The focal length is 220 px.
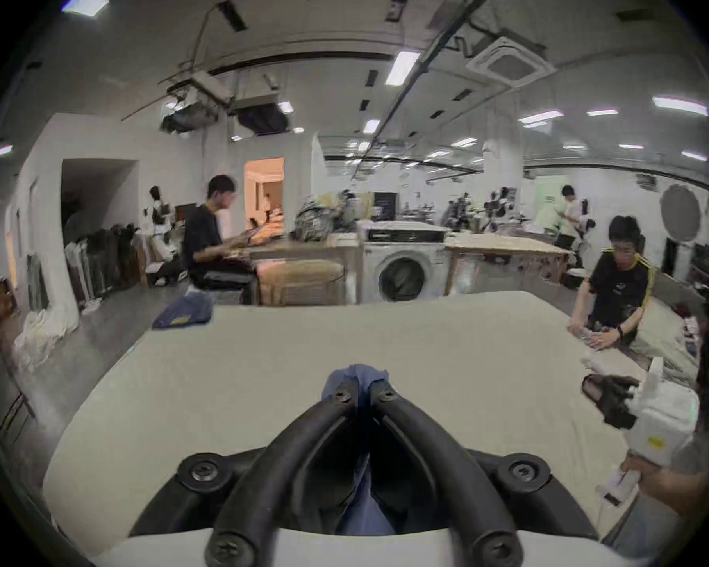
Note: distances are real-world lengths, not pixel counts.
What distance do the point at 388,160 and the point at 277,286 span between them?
7.64m

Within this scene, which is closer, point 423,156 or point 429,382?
point 429,382

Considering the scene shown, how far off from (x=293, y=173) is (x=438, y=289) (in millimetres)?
5505

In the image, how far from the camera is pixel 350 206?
5942 mm

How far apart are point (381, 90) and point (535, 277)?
769.4 centimetres

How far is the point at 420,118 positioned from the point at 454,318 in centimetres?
930.7

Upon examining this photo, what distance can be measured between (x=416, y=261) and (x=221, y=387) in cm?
138.2

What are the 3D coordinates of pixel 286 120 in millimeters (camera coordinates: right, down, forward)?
(-1843, -4333, 4740)

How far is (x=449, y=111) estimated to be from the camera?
21.786 ft

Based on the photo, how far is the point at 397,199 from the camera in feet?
25.85

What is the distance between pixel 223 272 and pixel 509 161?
7457 mm

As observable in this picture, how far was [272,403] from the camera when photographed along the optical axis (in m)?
0.47

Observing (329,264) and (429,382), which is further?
(329,264)

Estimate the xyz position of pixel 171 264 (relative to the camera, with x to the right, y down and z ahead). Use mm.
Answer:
(-2818, -293, 2669)

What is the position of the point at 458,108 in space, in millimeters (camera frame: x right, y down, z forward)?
(4039, -6903, 6340)

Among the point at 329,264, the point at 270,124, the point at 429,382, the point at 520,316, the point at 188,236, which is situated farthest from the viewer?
the point at 270,124

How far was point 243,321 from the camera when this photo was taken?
829 mm

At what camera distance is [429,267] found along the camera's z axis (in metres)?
1.54

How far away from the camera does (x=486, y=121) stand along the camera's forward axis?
4.91 metres

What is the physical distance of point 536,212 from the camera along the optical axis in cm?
393.2

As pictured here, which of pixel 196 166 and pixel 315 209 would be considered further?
pixel 196 166

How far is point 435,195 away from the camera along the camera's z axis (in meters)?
7.71

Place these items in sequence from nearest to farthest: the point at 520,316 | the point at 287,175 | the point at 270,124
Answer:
the point at 520,316
the point at 270,124
the point at 287,175
